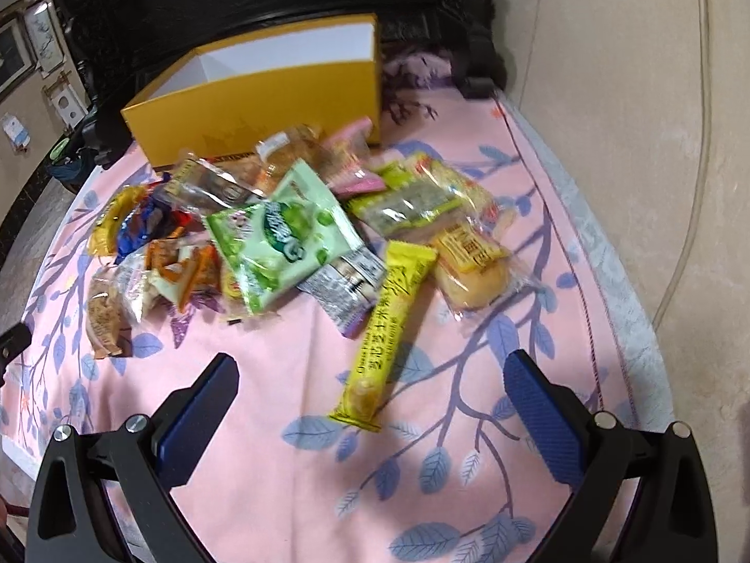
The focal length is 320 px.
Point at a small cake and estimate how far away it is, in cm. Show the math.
Position in the image: (472, 261)
Edge pixels: (437, 282), (504, 248)
Apparent span = √((504 − 437)² + (282 − 248)²) = 75 px
Real span ≈ 5.6 cm
Depth = focal length × real span ÷ apparent span = 320 × 5.6 ÷ 75 = 23.9 cm
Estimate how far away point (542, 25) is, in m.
0.282
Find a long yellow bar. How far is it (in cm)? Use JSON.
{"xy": [387, 329], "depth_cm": 20.1}
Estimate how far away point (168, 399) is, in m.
0.072
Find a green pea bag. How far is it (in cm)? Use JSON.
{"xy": [283, 240], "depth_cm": 23.8}
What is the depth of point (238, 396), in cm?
20.6
